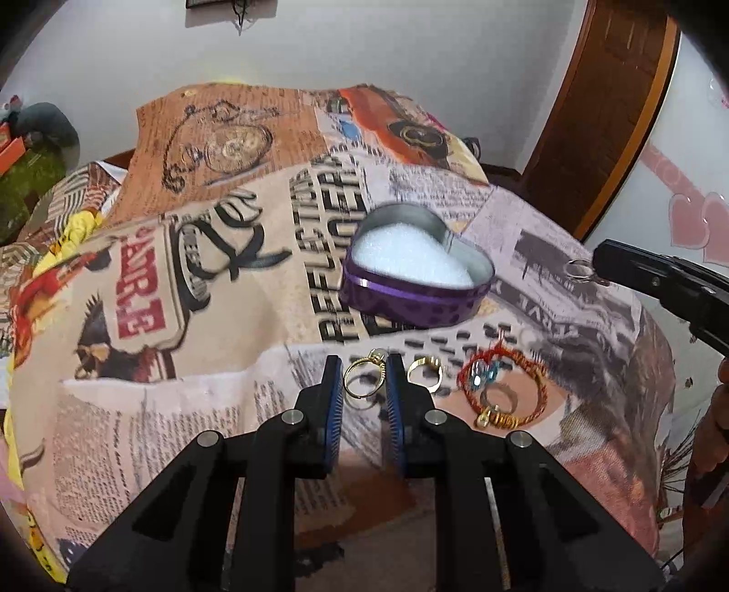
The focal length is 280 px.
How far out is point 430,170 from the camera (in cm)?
32.3

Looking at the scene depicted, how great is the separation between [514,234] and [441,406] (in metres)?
0.217

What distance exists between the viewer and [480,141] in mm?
1616

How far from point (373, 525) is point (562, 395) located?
134mm

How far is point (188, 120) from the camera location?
37.4 centimetres

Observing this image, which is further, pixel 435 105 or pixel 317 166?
pixel 435 105

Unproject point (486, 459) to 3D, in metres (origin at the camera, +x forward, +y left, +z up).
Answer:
(0.065, -0.035, -0.048)

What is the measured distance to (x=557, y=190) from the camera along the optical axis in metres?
1.548

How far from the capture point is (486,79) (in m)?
1.210

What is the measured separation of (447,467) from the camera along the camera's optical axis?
6.0 cm

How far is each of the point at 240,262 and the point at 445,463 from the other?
0.565 feet

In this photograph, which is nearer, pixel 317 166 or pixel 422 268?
pixel 422 268

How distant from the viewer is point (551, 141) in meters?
1.461

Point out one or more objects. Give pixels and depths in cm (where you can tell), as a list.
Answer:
- wooden door [606, 114]
- gold ring [362, 381]
- red-and-gold bracelet [504, 387]
- purple heart-shaped tin [410, 312]: 16.4 cm

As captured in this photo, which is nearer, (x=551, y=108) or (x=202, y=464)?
(x=202, y=464)

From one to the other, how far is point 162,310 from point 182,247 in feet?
0.196

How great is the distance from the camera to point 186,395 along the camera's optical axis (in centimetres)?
12.1

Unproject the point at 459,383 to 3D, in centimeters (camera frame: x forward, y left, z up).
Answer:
(14.2, -5.1, -4.9)
